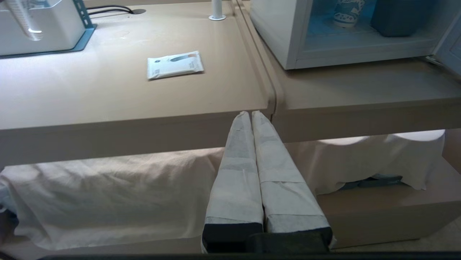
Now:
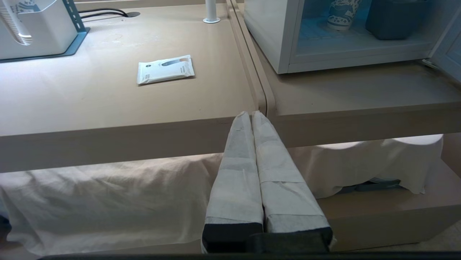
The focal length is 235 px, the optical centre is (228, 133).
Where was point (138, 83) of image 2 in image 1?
[148, 78]
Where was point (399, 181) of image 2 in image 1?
[401, 177]
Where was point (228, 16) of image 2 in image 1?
[234, 14]
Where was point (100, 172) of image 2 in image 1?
[106, 167]
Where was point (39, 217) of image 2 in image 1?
[46, 211]
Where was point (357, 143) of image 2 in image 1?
[361, 138]
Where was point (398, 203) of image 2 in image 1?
[400, 199]
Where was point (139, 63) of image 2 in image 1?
[148, 59]
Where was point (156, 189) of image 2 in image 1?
[163, 184]
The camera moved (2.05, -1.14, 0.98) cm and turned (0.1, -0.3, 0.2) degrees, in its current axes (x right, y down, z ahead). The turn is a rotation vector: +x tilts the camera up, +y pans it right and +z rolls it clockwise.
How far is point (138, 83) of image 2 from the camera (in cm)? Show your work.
Same point in image 1: (148, 78)
Lens distortion: small
Without the rotation = (148, 78) rotated by (-0.1, 0.3, -0.2) degrees = (149, 79)
Disparity in x = 149 - 138 = 11 px
Pixels from centre = 149 - 228 = -79 px
Depth = (focal length * move right - pixels from centre * move ahead) / disparity = (235 * 2.05 - (-79) * 0.98) / 11 = (481.75 - (-77.42)) / 11 = 559.17 / 11 = 50.8 cm
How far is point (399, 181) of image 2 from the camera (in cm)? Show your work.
Same point in image 1: (401, 177)
Lens distortion: small
Without the rotation = (401, 177) rotated by (-0.1, 0.3, -0.2) degrees = (403, 177)
Disparity in x = 403 - 399 = 4 px, too small to triangulate
Estimated depth ~ 83.3 cm
